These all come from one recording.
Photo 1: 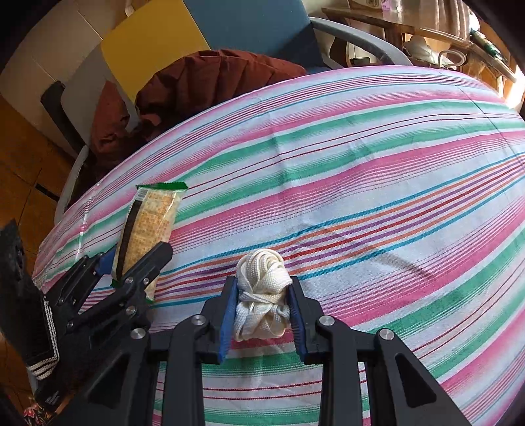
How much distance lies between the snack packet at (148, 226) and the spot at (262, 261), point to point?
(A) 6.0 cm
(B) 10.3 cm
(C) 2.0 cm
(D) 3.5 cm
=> B
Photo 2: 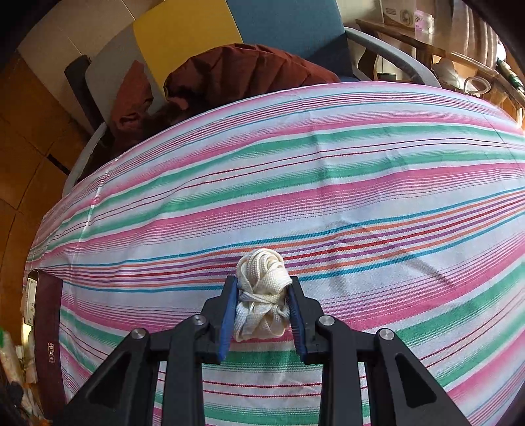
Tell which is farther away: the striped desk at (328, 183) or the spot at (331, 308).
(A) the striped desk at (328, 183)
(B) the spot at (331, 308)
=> A
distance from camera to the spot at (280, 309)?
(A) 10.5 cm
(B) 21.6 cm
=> A
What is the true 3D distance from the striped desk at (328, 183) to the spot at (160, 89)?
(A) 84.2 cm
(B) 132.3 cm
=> A
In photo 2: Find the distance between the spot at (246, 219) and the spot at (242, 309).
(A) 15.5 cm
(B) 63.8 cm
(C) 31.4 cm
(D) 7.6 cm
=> D
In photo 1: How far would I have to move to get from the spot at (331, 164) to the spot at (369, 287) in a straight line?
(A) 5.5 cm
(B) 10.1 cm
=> B
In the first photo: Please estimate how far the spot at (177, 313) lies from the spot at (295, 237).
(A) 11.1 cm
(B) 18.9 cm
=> A
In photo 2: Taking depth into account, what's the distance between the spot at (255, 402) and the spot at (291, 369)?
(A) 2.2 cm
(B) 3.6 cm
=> B
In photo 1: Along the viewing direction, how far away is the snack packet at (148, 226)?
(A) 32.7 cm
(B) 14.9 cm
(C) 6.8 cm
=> B
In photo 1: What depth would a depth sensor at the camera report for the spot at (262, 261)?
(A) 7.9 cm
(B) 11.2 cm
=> B
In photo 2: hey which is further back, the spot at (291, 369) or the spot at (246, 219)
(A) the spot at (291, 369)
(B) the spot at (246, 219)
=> B
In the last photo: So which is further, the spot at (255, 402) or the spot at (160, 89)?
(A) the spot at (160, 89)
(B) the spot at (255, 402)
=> A
